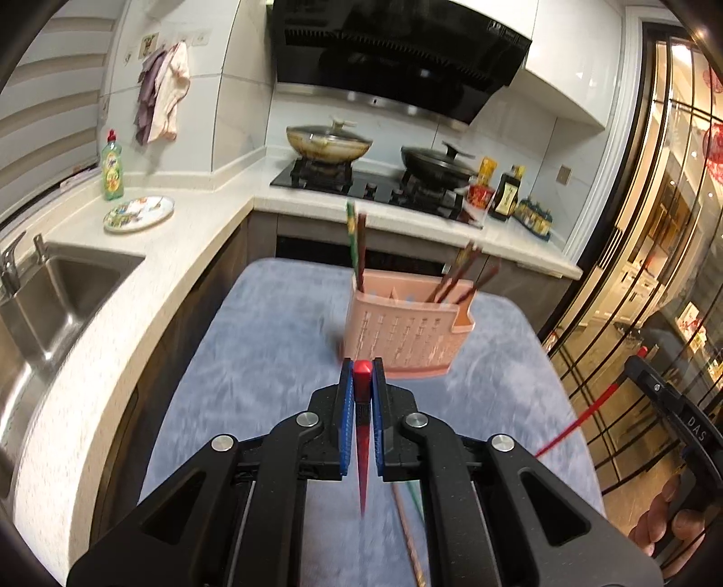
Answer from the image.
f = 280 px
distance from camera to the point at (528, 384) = 45cm.
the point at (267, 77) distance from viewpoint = 85cm.
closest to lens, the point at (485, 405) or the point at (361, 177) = The point at (485, 405).
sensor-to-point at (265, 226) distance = 80cm.
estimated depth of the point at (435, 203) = 102cm.
